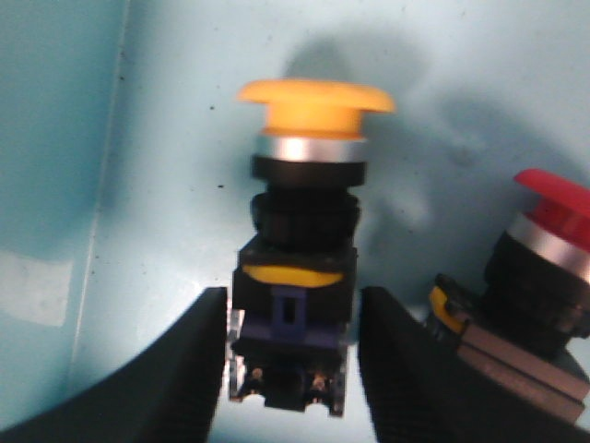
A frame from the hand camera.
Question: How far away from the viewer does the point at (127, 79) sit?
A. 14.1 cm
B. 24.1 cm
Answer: A

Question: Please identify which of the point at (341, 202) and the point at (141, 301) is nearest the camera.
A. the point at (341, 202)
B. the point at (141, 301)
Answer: A

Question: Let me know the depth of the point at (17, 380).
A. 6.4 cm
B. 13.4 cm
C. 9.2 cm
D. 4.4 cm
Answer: B

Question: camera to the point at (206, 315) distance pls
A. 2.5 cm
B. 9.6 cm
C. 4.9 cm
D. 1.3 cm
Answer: B

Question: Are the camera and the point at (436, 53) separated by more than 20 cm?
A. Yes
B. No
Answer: B

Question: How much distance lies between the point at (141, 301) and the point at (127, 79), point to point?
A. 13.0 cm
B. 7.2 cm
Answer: B

